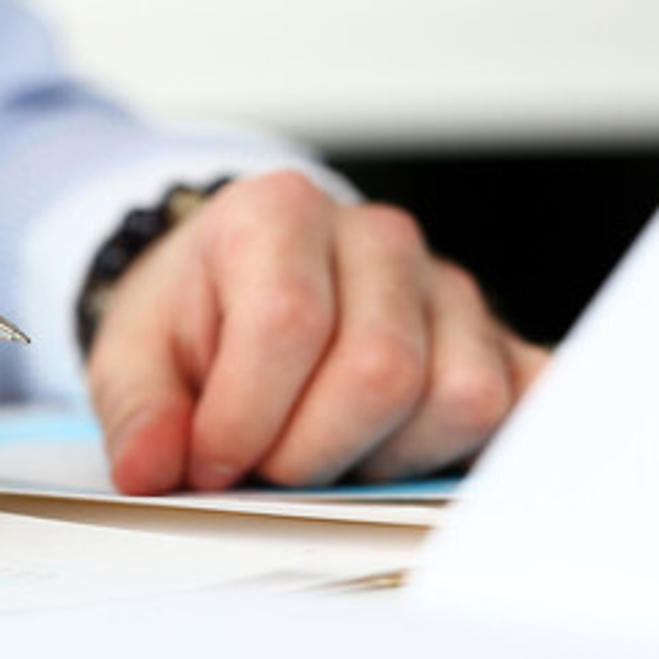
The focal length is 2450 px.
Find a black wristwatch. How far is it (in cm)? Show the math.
Position in the image: (130, 251)
Endpoints: (78, 336), (223, 177)
Span in the image = sqrt((223 - 78)^2 + (336 - 177)^2) = 215 px
Actual span ≈ 5.8 cm
Depth = focal length * actual span / span in the image = 2450 * 5.8 / 215 = 66.1 cm
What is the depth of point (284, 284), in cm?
55.3
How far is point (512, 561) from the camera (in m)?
0.392
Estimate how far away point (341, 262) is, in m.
0.581
